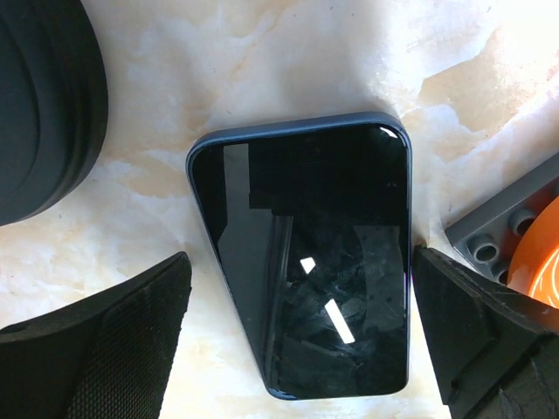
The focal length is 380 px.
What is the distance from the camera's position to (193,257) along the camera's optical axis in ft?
0.506

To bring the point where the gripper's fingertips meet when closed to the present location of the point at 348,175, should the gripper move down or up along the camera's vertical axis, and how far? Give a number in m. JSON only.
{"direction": "up", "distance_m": 0.030}

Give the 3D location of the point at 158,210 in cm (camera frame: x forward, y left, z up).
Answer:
(14.3, 4.5, -0.1)

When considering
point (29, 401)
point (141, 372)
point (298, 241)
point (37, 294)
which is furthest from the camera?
point (37, 294)

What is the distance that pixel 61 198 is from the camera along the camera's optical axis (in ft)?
0.433

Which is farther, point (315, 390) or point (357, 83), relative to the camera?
point (315, 390)

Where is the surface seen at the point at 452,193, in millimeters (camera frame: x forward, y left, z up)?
(130, -62, 6)

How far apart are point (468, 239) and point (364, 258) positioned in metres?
0.038

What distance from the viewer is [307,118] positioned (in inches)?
4.71

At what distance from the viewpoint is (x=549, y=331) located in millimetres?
68

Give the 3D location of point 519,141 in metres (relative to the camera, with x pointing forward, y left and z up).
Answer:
(0.118, -0.079, 0.022)

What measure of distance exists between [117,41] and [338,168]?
0.247ft

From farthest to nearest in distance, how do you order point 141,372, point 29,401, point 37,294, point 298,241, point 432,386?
point 432,386
point 37,294
point 298,241
point 141,372
point 29,401

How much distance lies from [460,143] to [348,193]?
41 mm

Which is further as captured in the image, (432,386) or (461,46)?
(432,386)

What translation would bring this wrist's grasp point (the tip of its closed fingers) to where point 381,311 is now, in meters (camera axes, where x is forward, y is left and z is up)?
(0.005, -0.032, -0.023)

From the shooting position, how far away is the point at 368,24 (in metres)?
0.104

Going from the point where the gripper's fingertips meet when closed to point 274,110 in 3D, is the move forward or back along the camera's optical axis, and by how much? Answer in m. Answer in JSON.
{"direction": "back", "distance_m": 0.030}

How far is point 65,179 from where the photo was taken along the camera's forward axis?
0.123 metres

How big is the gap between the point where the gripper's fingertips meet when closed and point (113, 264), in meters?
0.079

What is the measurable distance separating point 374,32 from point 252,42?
0.035 m

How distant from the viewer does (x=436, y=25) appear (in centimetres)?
10.2

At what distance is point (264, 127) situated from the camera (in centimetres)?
12.1

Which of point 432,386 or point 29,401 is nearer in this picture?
point 29,401

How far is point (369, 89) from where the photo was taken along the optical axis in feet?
0.372

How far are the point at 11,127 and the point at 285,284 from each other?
102mm

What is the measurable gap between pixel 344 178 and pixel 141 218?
7.8 cm
